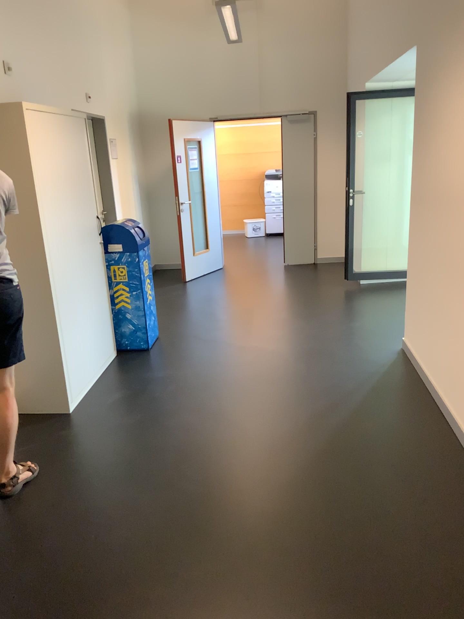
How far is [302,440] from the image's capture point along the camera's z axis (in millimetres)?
2859

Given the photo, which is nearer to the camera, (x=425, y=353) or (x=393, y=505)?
(x=393, y=505)

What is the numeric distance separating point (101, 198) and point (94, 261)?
0.51 m

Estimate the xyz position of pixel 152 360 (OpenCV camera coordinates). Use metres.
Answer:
(-0.65, 0.42, 4.15)

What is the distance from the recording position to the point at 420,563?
78.0 inches

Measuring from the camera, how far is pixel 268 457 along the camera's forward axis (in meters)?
2.72

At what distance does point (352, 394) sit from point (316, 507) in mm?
1155

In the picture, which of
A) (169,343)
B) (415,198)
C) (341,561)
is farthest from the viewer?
(169,343)

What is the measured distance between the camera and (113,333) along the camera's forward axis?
14.0 ft

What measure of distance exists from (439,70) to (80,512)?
3029mm

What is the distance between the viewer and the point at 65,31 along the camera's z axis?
4.61 m

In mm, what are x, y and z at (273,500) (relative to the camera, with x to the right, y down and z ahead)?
(186, 894, 2383)

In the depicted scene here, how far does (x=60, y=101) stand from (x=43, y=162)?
1.70 m

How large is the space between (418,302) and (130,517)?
91.4 inches

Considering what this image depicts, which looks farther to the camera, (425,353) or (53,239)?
(425,353)

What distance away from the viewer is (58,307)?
10.4 ft

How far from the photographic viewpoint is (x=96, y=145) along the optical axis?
3883 millimetres

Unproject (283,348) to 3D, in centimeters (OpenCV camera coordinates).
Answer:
(41, 33, 420)

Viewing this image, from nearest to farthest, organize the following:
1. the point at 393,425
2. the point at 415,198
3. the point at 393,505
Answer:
the point at 393,505
the point at 393,425
the point at 415,198

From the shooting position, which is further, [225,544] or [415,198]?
[415,198]

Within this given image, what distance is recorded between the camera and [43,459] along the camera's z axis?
9.22 ft

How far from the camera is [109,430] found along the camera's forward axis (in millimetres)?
3090

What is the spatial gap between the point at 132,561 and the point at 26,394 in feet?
5.01
